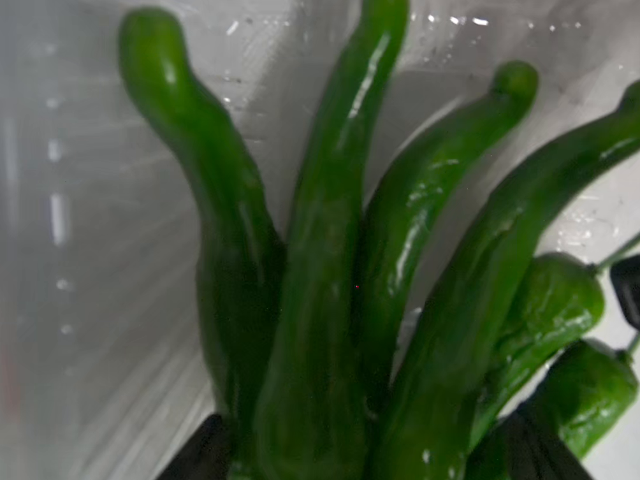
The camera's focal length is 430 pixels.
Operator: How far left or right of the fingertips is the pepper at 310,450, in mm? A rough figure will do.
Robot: Left: 9mm
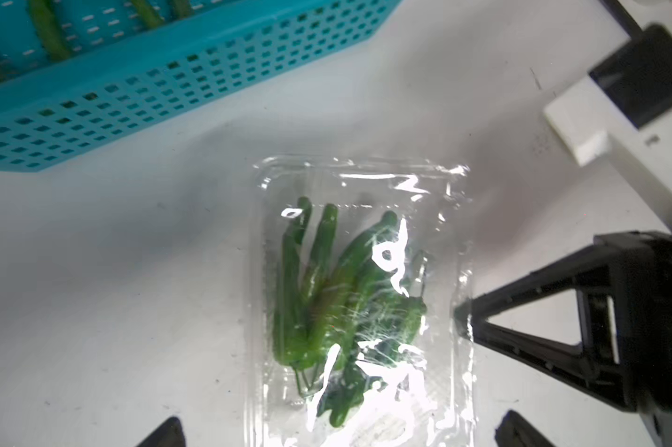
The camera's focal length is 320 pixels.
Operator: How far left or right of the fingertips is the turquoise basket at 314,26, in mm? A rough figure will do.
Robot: Left: 13mm
